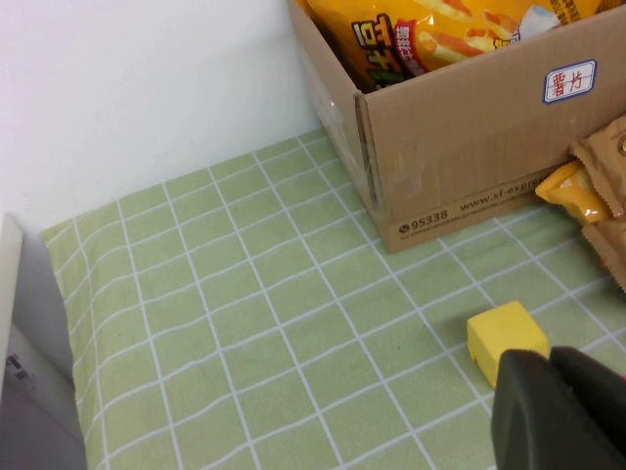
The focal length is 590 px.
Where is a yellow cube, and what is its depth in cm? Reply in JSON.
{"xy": [503, 328], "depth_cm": 38.4}
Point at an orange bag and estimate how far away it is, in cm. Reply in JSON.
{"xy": [392, 41], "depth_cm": 46.1}
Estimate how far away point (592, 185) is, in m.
0.45
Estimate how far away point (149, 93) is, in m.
0.60
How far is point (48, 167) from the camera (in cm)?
61.5
